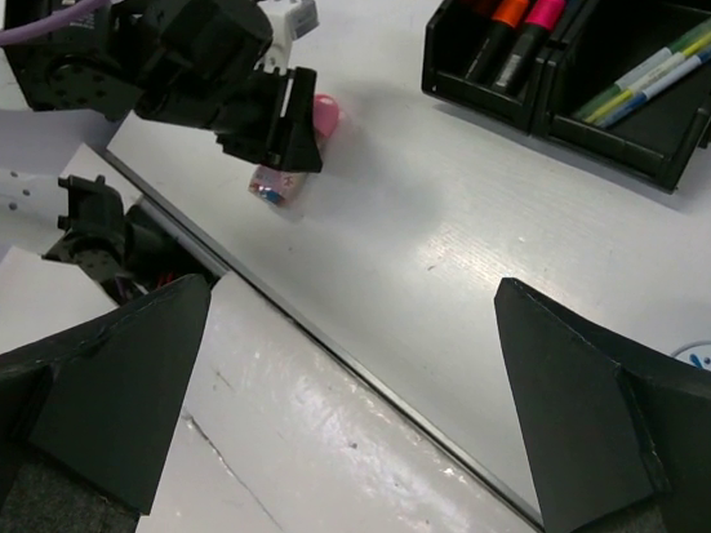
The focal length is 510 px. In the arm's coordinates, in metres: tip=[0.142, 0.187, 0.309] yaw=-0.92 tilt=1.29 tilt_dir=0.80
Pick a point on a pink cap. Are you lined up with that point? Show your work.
Pink cap: pixel (545, 14)
Where the gripper would land if lowered vertically: (537, 376)
Error right in the picture ≈ 0.050 m
Error up in the picture ≈ 0.323 m
Picture right, in the arm's axes = (cos(yaw), sin(yaw)) = (cos(-0.92), sin(-0.92)) = (0.606, -0.796)
Picture up, in the arm's axes = (-sin(yaw), cos(yaw)) = (0.796, 0.606)
Move = error right · picture right + error up · picture up = 0.050 · (0.606, -0.796) + 0.323 · (0.796, 0.606) = (0.287, 0.156) m
New position = tip + move = (0.142, 0.187) + (0.287, 0.156) = (0.429, 0.343) m
Length of the move = √(0.287² + 0.156²) = 0.327 m
Lined up (within 0.02 m)? 0.327 ≥ 0.02, so no
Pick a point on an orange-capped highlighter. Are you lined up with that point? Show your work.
Orange-capped highlighter: pixel (505, 21)
Where the gripper would land if lowered vertically: (537, 376)
Error right in the picture ≈ 0.013 m (measured in the arm's xy plane; from this camera angle, the point appears left of the landing spot)
Error up in the picture ≈ 0.329 m
Picture right, in the arm's axes = (cos(yaw), sin(yaw)) = (cos(-0.92), sin(-0.92)) = (0.606, -0.796)
Picture up, in the arm's axes = (-sin(yaw), cos(yaw)) = (0.796, 0.606)
Move = error right · picture right + error up · picture up = 0.013 · (0.606, -0.796) + 0.329 · (0.796, 0.606) = (0.270, 0.189) m
New position = tip + move = (0.142, 0.187) + (0.270, 0.189) = (0.412, 0.376) m
Length of the move = √(0.270² + 0.189²) = 0.330 m
Lined up (within 0.02 m)? 0.330 ≥ 0.02, so no
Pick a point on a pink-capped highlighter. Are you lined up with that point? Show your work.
Pink-capped highlighter: pixel (275, 186)
Where the gripper would land if lowered vertically: (537, 376)
Error right in the picture ≈ -0.237 m
Error up in the picture ≈ 0.198 m
Picture right, in the arm's axes = (cos(yaw), sin(yaw)) = (cos(-0.92), sin(-0.92)) = (0.606, -0.796)
Picture up, in the arm's axes = (-sin(yaw), cos(yaw)) = (0.796, 0.606)
Move = error right · picture right + error up · picture up = -0.237 · (0.606, -0.796) + 0.198 · (0.796, 0.606) = (0.014, 0.309) m
New position = tip + move = (0.142, 0.187) + (0.014, 0.309) = (0.156, 0.496) m
Length of the move = √(0.014² + 0.309²) = 0.309 m
Lined up (within 0.02 m)? 0.309 ≥ 0.02, so no
